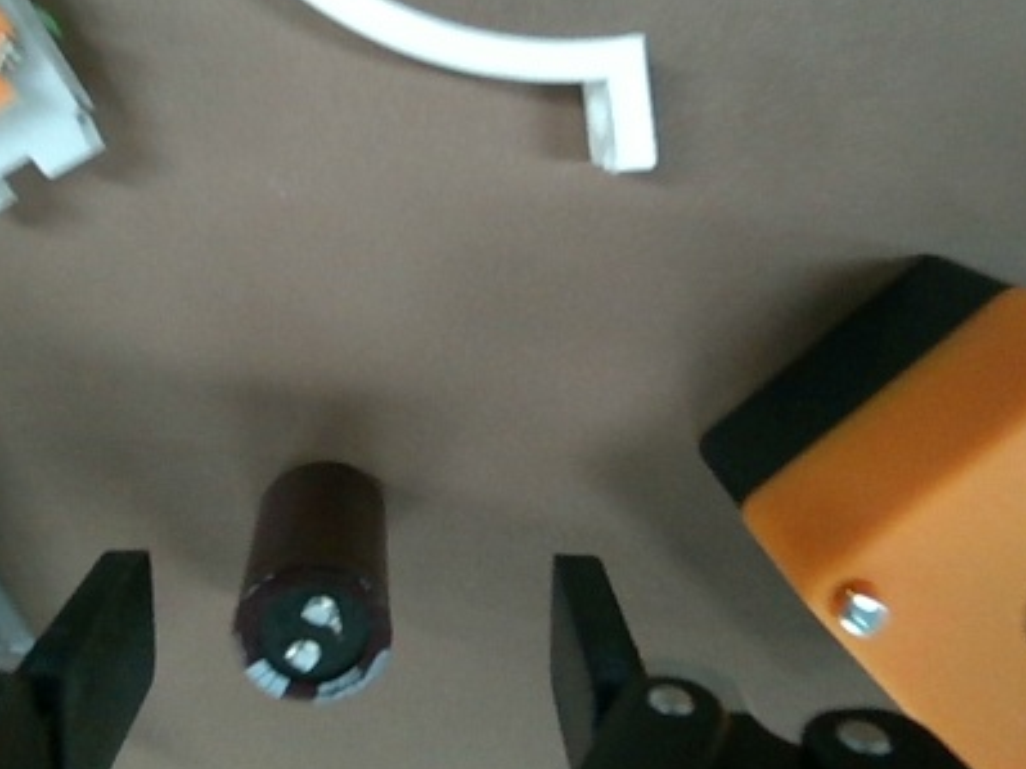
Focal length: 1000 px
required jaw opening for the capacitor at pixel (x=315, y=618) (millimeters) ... 26
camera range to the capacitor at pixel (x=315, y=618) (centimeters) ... 18.0
